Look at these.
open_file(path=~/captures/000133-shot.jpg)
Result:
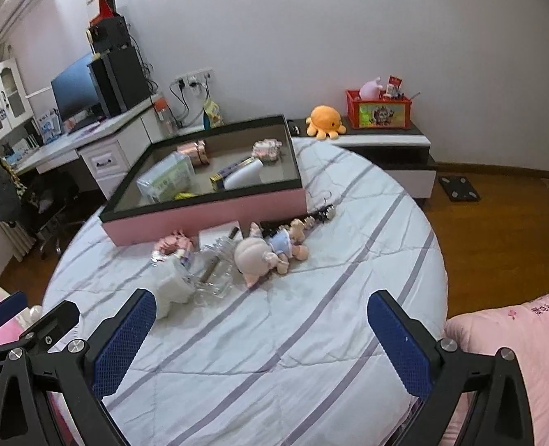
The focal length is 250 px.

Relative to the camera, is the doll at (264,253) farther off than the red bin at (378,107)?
no
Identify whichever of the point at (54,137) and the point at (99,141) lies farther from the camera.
point at (54,137)
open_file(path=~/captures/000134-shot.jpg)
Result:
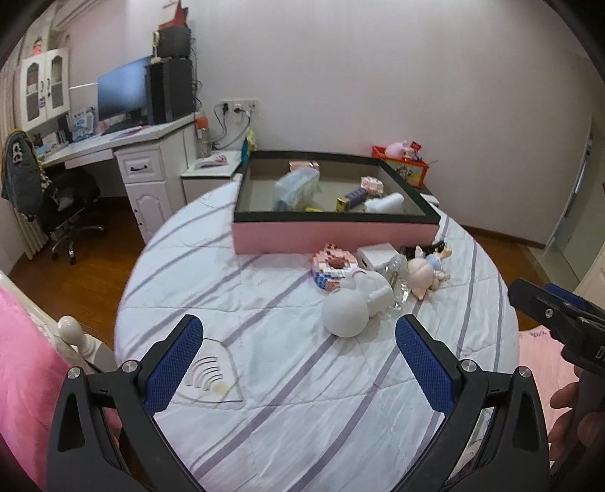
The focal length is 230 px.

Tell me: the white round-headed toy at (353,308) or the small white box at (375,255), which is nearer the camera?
white round-headed toy
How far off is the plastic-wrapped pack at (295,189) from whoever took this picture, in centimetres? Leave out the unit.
29.9
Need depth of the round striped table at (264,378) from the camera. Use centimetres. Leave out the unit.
16.9
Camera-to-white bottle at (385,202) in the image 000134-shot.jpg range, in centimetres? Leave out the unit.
30.9
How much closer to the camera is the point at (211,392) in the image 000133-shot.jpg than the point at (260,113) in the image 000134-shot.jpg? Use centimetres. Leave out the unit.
107.8
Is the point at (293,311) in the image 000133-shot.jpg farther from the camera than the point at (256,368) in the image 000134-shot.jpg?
yes
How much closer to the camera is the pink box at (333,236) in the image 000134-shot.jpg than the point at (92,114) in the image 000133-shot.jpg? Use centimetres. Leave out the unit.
103.7
